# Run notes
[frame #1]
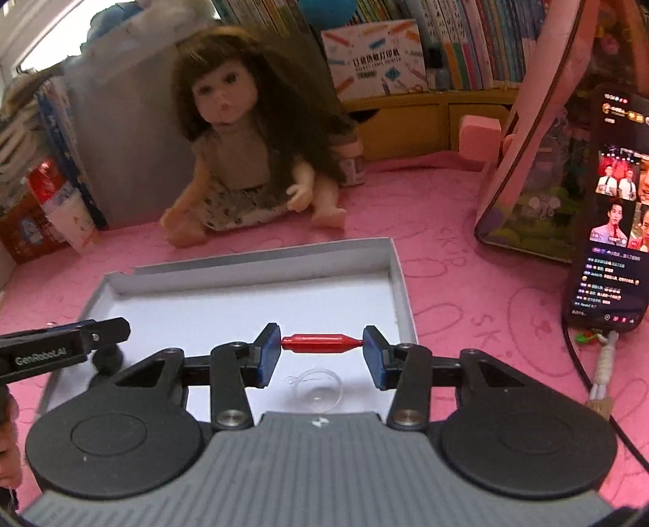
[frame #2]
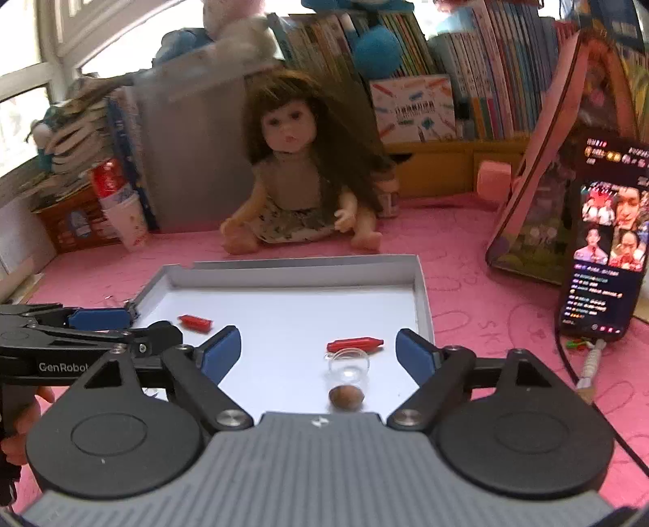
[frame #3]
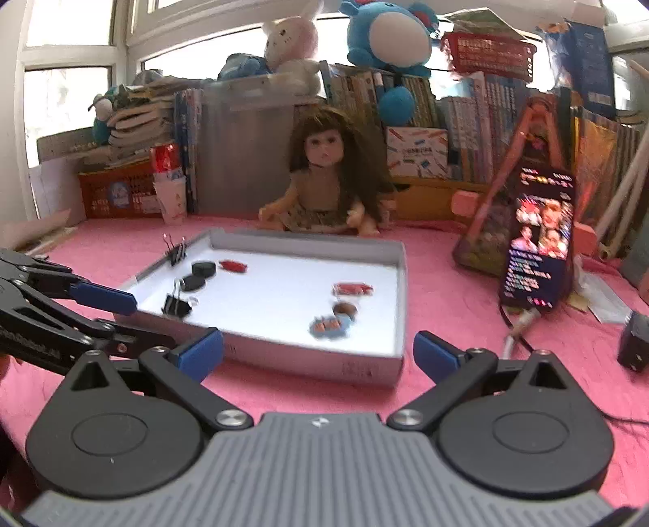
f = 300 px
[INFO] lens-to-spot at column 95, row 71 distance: 65.3 centimeters.
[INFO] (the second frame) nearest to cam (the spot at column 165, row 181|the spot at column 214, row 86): The spot at column 214, row 86.
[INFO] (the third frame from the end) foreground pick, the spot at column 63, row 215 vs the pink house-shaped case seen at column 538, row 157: The pink house-shaped case seen at column 538, row 157.
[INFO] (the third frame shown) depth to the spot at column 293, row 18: 55.3 centimeters.
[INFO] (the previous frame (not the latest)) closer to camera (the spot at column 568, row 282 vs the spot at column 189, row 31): The spot at column 568, row 282.
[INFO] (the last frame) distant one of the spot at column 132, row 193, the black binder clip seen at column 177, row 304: The spot at column 132, row 193.
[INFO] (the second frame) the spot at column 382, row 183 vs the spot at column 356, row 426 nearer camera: The spot at column 356, row 426.
